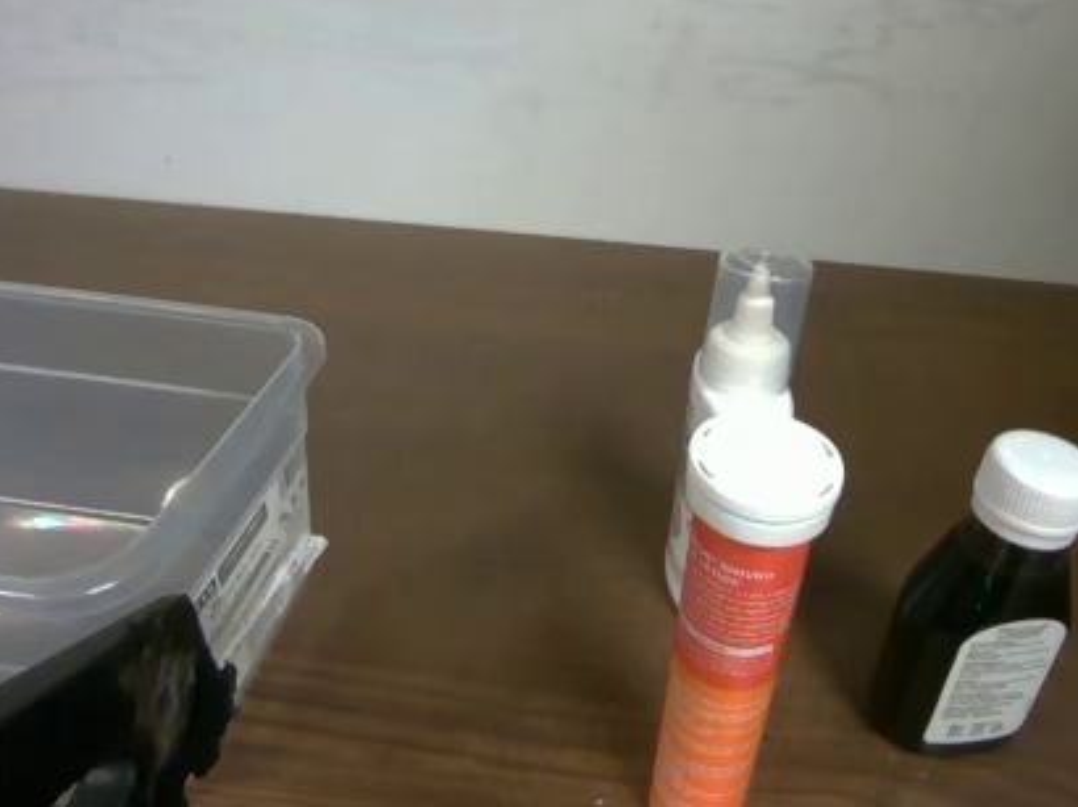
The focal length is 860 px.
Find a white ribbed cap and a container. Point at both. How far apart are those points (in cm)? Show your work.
White ribbed cap: pixel (1034, 479), depth ≈ 22.8 cm
Container: pixel (48, 463), depth ≈ 33.1 cm
Offset in the image plane ≈ 33.5 cm
Depth offset = 33.1 − 22.8 = 10.3 cm
Distance = √(offset in the image plane² + depth offset²) = √(33.5² + 10.3²) = 35.0 cm
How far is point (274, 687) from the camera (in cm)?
28.2
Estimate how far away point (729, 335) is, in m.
0.274
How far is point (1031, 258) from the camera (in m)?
0.620
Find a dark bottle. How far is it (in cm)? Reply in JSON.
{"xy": [976, 634], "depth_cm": 24.7}
